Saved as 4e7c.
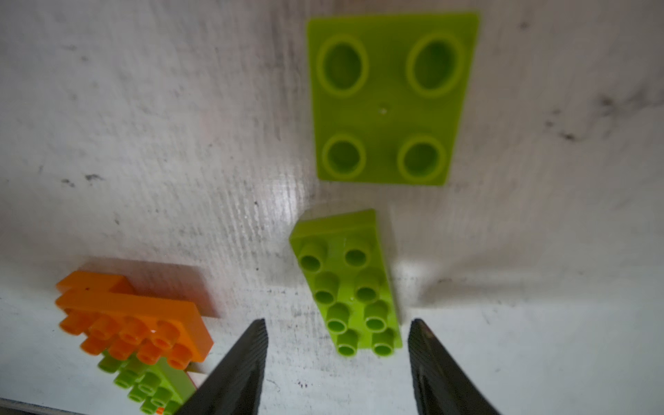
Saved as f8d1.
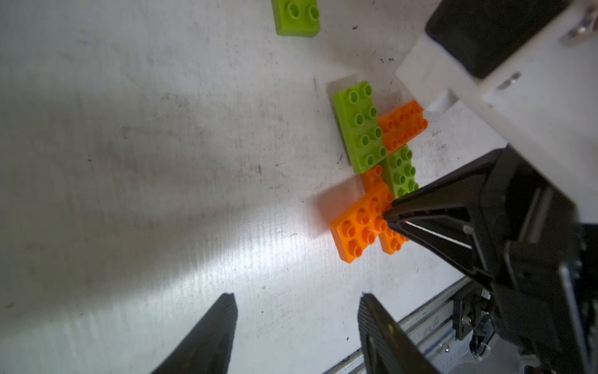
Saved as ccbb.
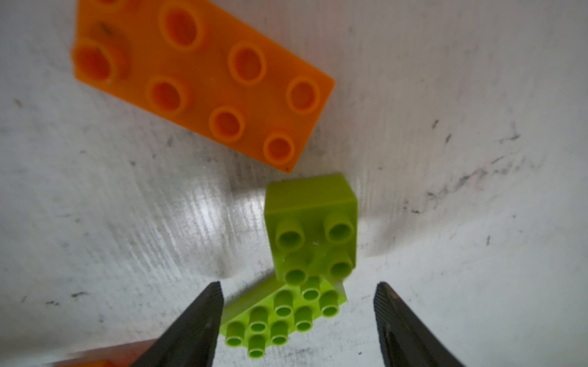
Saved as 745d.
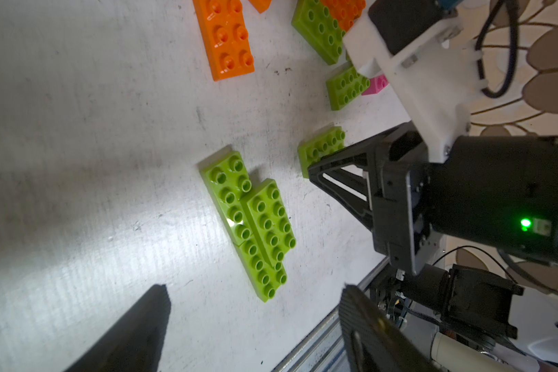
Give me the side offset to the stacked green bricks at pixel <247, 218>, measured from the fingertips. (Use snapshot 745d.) left: 0.5 centimetres
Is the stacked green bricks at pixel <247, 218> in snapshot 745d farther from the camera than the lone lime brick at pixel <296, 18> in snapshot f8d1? yes
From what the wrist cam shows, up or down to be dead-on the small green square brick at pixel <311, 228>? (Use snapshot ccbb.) up
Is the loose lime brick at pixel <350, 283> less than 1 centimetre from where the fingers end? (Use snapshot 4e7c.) no
